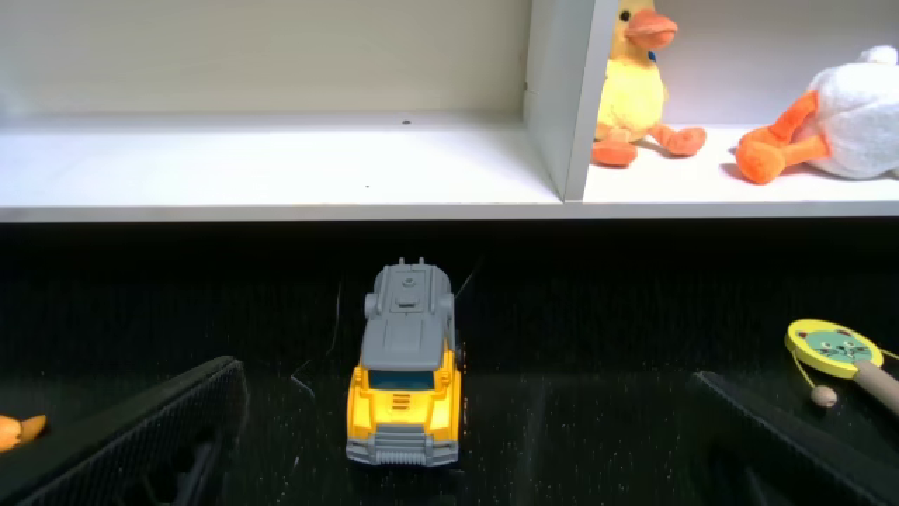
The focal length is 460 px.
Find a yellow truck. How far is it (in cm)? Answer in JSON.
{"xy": [403, 402], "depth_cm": 21.9}
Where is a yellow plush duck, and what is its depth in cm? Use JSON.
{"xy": [635, 93], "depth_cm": 33.6}
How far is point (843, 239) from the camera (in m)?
0.417
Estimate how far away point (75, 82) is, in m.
0.437
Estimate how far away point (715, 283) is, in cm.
36.9
